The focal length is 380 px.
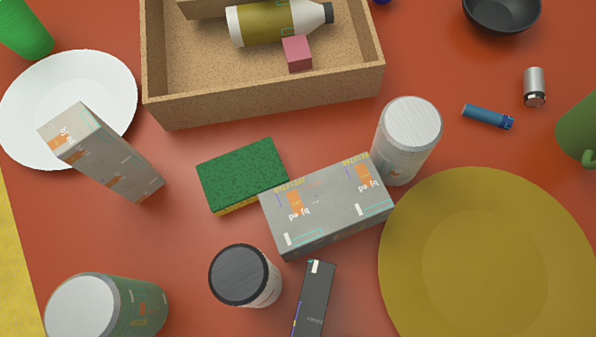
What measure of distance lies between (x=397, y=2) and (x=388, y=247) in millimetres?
391

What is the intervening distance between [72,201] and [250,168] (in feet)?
0.768

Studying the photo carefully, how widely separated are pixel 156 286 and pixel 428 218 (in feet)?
1.085

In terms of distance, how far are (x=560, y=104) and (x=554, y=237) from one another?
19.8 cm

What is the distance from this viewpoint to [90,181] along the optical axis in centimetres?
51.9

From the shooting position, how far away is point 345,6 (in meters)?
0.597

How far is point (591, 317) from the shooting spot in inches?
16.15

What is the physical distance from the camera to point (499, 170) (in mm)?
475

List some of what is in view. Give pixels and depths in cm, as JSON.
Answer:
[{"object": "box", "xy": [311, 308], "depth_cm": 37.6}, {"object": "can", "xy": [103, 312], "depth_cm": 34.2}, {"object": "battery", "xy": [487, 117], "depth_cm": 50.1}]

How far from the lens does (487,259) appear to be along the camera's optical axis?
0.449m

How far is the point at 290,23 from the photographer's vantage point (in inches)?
21.06

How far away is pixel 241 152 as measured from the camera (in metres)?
0.492

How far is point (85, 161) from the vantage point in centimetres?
38.1

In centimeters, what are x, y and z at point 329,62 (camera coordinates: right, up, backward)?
(4.7, 15.6, -56.1)

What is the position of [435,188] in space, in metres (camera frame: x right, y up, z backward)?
(0.174, -0.025, -0.474)
